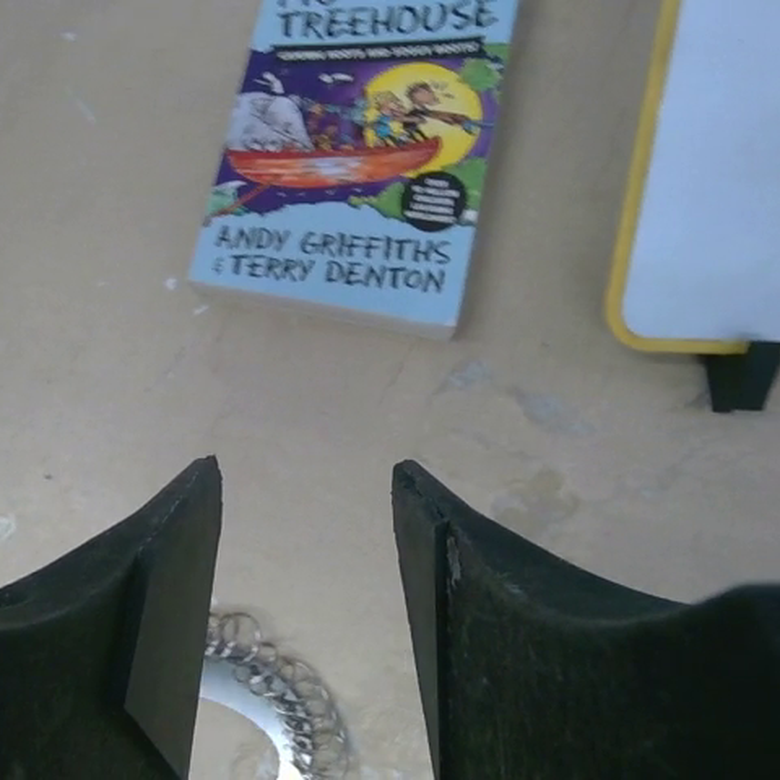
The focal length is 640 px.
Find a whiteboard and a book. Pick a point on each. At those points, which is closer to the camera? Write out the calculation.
Whiteboard: at (714, 236), depth ≈ 25.6 cm
Book: at (345, 199), depth ≈ 30.9 cm
Depths: 25.6 < 30.9
Closer: whiteboard
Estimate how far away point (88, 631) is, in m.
0.065
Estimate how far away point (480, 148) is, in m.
0.303
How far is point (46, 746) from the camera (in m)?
0.062
